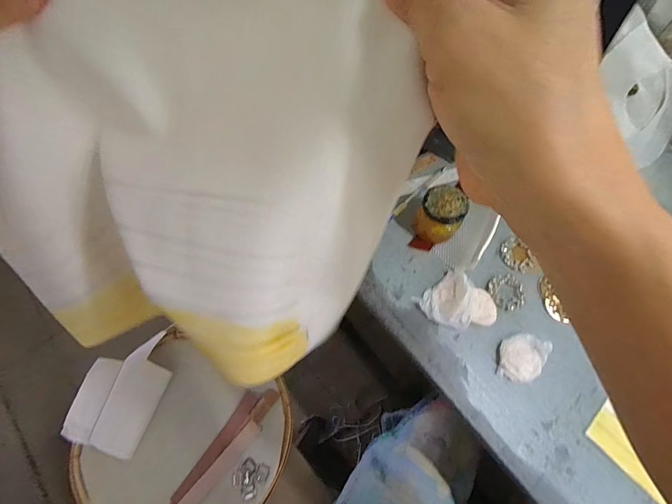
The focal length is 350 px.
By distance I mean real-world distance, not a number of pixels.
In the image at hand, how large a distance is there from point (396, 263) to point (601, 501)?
0.345 metres

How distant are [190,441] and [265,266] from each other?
0.549 meters

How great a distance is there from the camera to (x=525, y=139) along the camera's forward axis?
116 mm

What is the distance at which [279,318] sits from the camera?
22.8cm

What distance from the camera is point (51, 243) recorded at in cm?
32.9

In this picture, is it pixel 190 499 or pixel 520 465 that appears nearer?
pixel 520 465

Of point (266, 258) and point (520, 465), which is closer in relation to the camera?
point (266, 258)

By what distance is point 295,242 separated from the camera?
0.613ft

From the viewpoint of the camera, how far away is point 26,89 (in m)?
0.255

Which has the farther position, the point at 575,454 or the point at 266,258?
the point at 575,454

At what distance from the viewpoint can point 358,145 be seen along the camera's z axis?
16.5cm

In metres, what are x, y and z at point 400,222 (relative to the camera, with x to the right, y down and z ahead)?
(0.096, -0.044, 0.528)

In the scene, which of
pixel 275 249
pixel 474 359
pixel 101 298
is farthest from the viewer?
pixel 474 359

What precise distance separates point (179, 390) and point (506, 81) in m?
0.677

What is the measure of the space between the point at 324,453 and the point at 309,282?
977 mm

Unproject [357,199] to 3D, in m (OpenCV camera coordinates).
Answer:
(0.011, -0.027, 0.180)

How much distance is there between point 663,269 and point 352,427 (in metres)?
1.056

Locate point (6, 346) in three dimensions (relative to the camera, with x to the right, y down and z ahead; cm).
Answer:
(-90.1, 25.7, 96.8)

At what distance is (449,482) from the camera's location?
0.548 m

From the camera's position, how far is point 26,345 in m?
1.014

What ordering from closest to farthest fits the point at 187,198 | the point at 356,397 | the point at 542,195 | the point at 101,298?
the point at 542,195 < the point at 187,198 < the point at 101,298 < the point at 356,397

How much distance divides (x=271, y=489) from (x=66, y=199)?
0.515 m

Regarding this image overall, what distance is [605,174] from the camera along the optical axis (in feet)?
0.377
